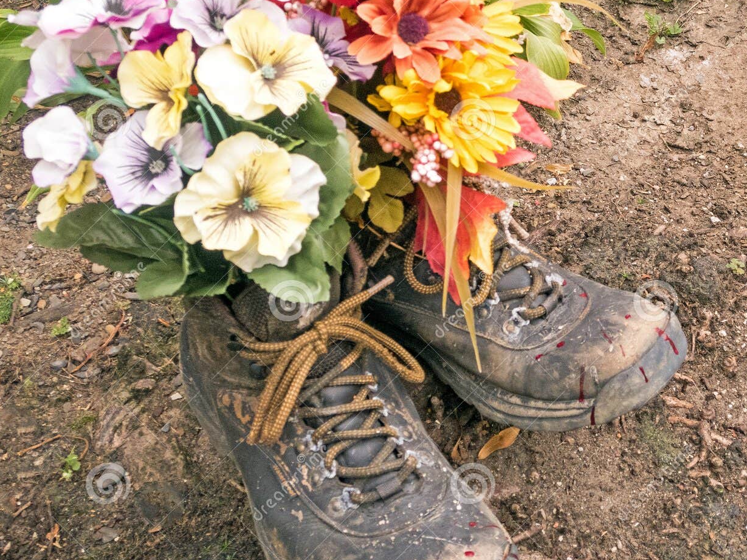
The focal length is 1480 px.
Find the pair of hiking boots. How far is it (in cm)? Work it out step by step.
Pixel: (374, 440)
Edge pixels: (254, 505), (649, 300)
Size in pixels = sqrt((649 - 254)^2 + (505 - 300)^2) = 445 px
Actual size: about 27.7 cm
Distance from the camera = focal length * actual size / size in pixels = 1480 * 27.7 / 445 = 92.1 cm
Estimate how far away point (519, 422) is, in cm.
97.4
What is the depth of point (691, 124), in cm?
119.0
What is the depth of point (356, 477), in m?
0.913
